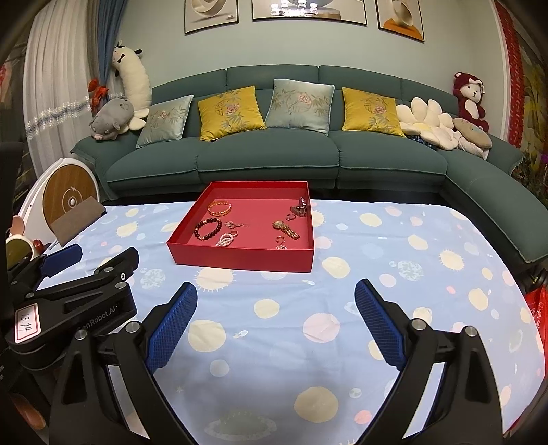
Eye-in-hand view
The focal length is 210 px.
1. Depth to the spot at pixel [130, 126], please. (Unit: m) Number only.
1.207
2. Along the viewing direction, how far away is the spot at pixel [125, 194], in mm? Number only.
1145
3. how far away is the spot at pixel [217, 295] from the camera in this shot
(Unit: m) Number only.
0.293
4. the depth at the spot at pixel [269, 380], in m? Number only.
0.188
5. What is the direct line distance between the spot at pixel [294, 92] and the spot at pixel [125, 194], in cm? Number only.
130.0
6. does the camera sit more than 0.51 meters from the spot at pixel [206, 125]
yes
